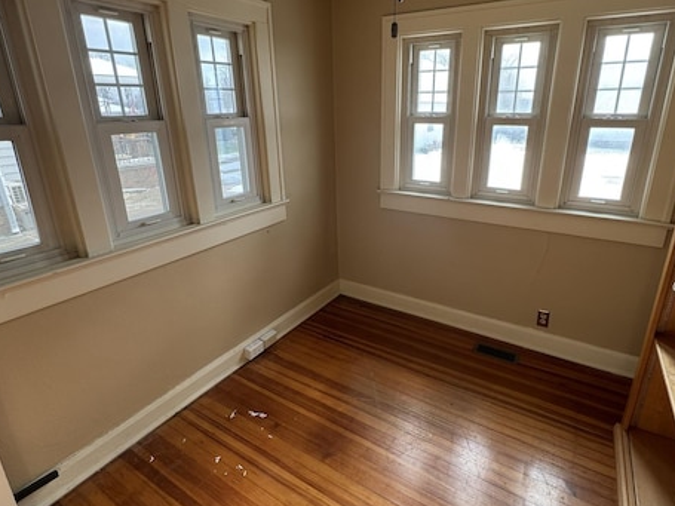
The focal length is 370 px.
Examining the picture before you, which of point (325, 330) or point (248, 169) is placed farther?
point (325, 330)

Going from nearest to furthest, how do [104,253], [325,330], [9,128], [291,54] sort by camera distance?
1. [9,128]
2. [104,253]
3. [291,54]
4. [325,330]

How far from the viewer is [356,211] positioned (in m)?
3.05

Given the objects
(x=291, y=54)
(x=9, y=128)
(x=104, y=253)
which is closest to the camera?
(x=9, y=128)

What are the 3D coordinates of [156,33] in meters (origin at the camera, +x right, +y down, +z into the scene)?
(-0.86, -1.06, 1.75)

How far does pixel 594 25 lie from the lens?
182cm

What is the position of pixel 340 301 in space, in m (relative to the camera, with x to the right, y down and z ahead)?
(0.04, 0.42, 3.30)

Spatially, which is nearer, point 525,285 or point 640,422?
point 640,422

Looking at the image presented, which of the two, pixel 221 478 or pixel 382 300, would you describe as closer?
pixel 221 478

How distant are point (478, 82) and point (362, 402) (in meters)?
2.09

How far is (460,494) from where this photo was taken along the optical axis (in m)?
1.66

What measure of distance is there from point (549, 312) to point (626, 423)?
75 centimetres

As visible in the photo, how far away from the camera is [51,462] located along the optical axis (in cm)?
175

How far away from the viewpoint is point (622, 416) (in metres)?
1.94

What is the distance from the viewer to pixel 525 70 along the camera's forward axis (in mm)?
2101

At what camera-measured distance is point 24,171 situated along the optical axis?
150 centimetres

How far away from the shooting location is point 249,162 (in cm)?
239

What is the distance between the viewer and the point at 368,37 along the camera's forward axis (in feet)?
8.20

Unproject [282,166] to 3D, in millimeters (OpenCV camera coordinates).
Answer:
(-367, -606, 2534)

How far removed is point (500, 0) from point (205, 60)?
5.66 ft

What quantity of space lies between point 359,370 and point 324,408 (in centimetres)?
38

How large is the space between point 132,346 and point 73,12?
4.92 feet

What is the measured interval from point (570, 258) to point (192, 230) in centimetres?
226
